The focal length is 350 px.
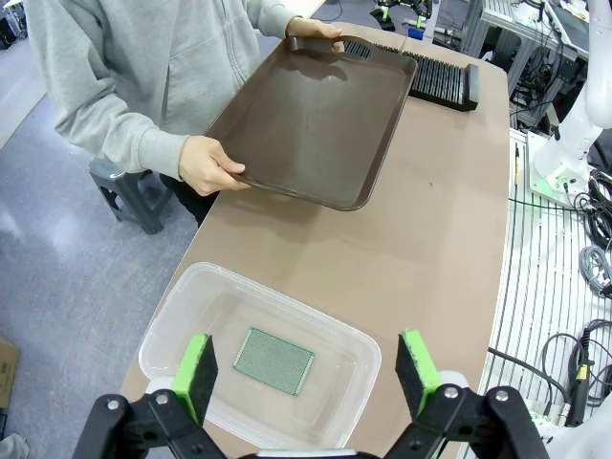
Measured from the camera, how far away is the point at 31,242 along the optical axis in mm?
1595

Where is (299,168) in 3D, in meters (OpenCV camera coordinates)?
(-0.011, -0.104, 0.545)

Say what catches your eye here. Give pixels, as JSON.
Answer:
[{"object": "box", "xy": [359, 358]}]

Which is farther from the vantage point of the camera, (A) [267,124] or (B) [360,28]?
(B) [360,28]

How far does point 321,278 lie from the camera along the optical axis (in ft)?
2.00

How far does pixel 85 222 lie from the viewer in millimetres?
1643

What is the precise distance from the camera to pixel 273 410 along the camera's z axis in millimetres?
509

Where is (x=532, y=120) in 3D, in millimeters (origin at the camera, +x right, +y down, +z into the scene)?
(1400, -709, 1743)

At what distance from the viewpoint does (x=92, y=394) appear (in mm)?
1238

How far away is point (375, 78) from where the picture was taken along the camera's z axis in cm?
61.6

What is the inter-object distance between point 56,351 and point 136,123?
147.5 centimetres

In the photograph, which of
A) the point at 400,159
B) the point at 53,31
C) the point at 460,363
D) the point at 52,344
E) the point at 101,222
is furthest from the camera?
the point at 101,222

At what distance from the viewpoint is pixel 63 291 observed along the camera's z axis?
1463 mm

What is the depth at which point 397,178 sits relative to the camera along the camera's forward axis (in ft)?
2.31

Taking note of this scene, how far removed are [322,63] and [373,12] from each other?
2.37 meters

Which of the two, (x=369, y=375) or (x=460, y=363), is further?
(x=460, y=363)

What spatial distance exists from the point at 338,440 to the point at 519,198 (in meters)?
0.80

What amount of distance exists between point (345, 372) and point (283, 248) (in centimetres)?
24.9
